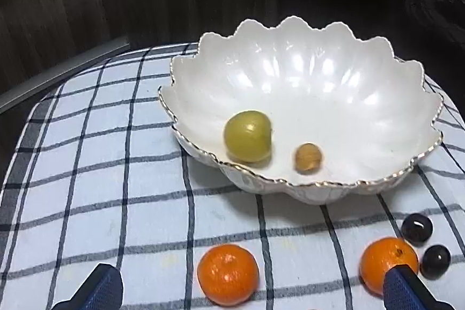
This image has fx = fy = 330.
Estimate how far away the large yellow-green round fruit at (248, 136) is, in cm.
29.6
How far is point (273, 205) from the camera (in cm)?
29.4
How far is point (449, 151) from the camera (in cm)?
32.9
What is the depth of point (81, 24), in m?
0.550
